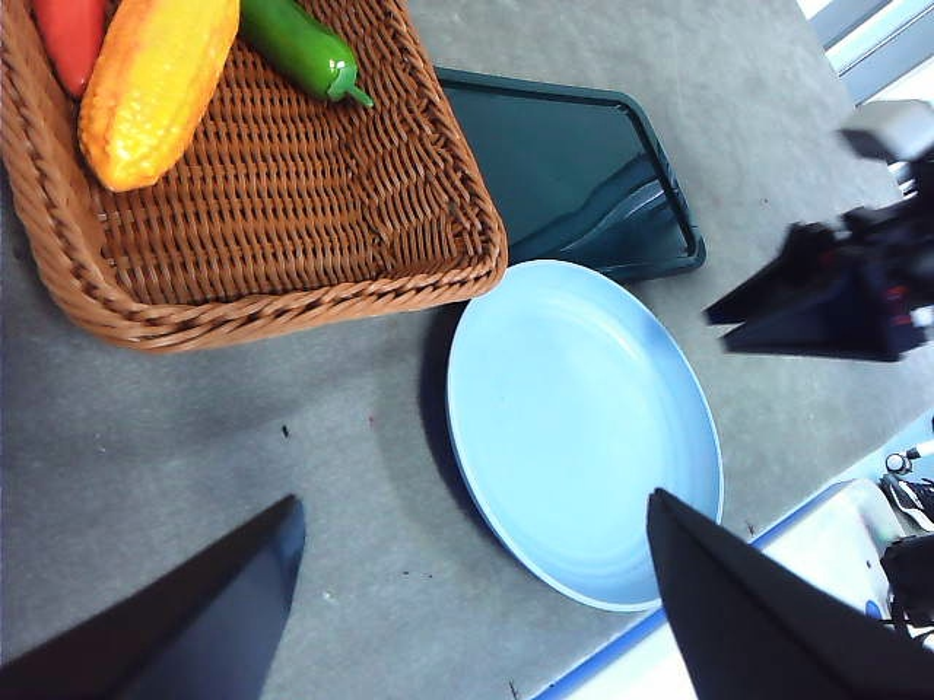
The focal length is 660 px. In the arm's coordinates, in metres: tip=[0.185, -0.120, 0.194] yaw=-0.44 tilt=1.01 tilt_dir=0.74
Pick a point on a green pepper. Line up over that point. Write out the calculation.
Green pepper: pixel (302, 50)
Going straight down, the gripper lands at: (241, 640)
Error right in the picture: about -0.032 m (as if seen from straight overhead; perspective puts the point's pixel right of the landing spot)
Error up in the picture: about 0.265 m
Picture right, in the arm's axes = (cos(yaw), sin(yaw)) = (cos(-0.44), sin(-0.44)) = (0.905, -0.426)
Picture up, in the arm's axes = (-sin(yaw), cos(yaw)) = (0.426, 0.905)
Move = error right * picture right + error up * picture up = -0.032 * (0.905, -0.426) + 0.265 * (0.426, 0.905) = (0.084, 0.253) m
Goal = tip + move = (0.185, -0.120) + (0.084, 0.253) = (0.269, 0.133) m
Distance to move = sqrt(0.084^2 + 0.253^2) = 0.267 m
Lined up to begin with (within 0.02 m)? 0.267 >= 0.02, so no
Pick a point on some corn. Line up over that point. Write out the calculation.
Corn: pixel (164, 54)
Going straight down, the gripper lands at: (241, 640)
Error right in the picture: about -0.086 m
Error up in the picture: about 0.203 m
Picture right, in the arm's axes = (cos(yaw), sin(yaw)) = (cos(-0.44), sin(-0.44)) = (0.905, -0.426)
Picture up, in the arm's axes = (-sin(yaw), cos(yaw)) = (0.426, 0.905)
Move = error right * picture right + error up * picture up = -0.086 * (0.905, -0.426) + 0.203 * (0.426, 0.905) = (0.009, 0.220) m
Goal = tip + move = (0.185, -0.120) + (0.009, 0.220) = (0.194, 0.100) m
Distance to move = sqrt(0.009^2 + 0.220^2) = 0.220 m
Lined up to begin with (within 0.02 m)? 0.220 >= 0.02, so no
